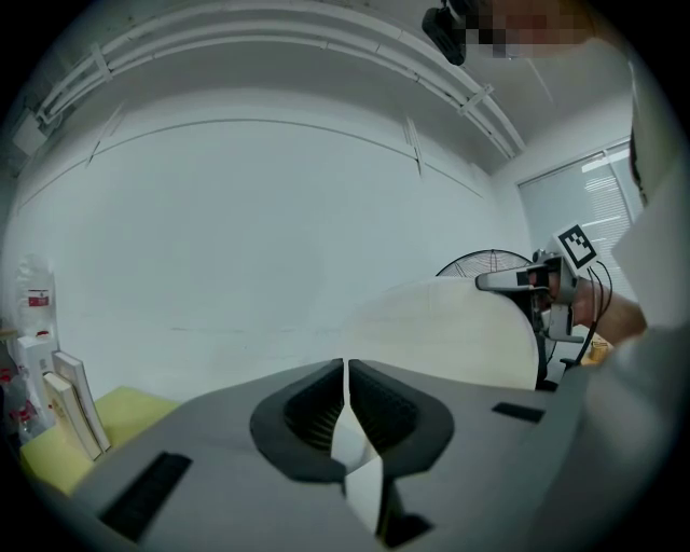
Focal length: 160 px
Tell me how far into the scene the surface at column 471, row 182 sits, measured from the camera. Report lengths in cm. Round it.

Its depth is about 119 cm.

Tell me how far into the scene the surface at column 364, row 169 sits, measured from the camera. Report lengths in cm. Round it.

Its depth is about 80 cm.

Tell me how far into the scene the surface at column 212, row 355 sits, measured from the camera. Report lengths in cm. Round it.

Its depth is about 51 cm.

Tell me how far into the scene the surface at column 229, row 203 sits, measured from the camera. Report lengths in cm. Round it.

Its depth is about 58 cm.

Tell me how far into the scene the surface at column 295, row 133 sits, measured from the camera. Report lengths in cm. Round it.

Its depth is about 69 cm.

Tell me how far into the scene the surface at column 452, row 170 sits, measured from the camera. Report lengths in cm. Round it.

Its depth is about 110 cm.

